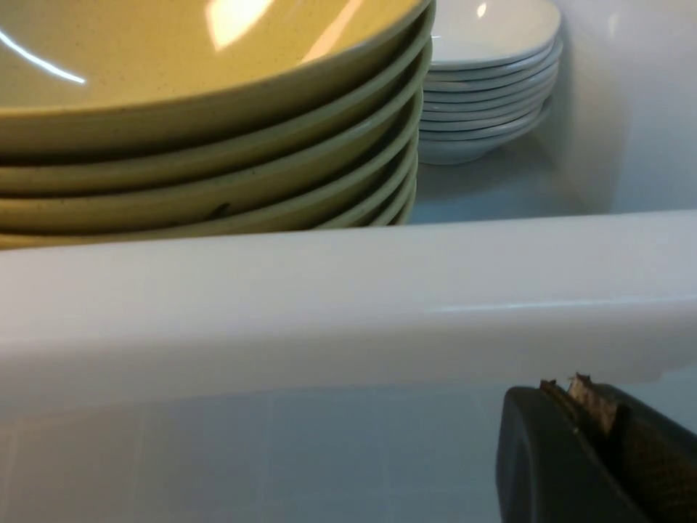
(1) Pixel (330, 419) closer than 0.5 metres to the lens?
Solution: yes
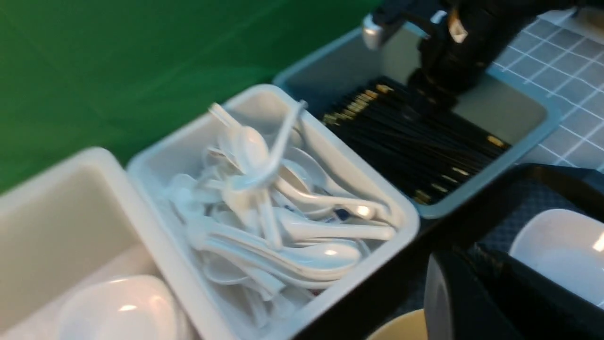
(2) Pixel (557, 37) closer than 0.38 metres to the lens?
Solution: no
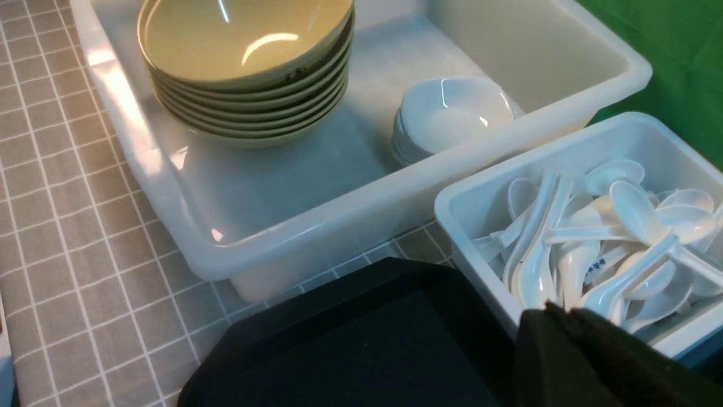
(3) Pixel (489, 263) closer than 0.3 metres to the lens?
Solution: no
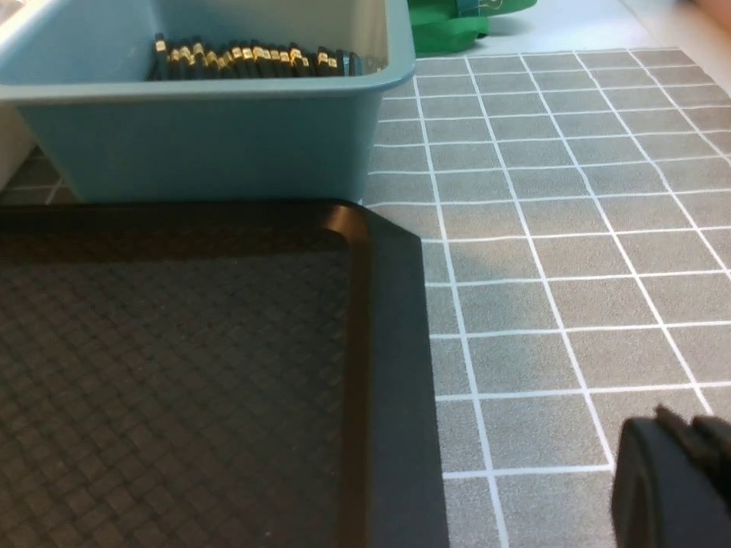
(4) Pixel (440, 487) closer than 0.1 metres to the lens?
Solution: no
